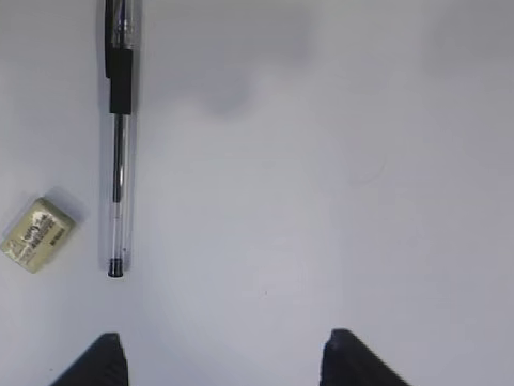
Where does the small eraser at (43,230) sit, left or right, with respect to the gripper? Return JSON.
Answer:
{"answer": "left"}
Would the hand remain short of the small eraser at (43,230) following a 30 centimetres forward move along its axis? Return JSON.
Answer:
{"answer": false}
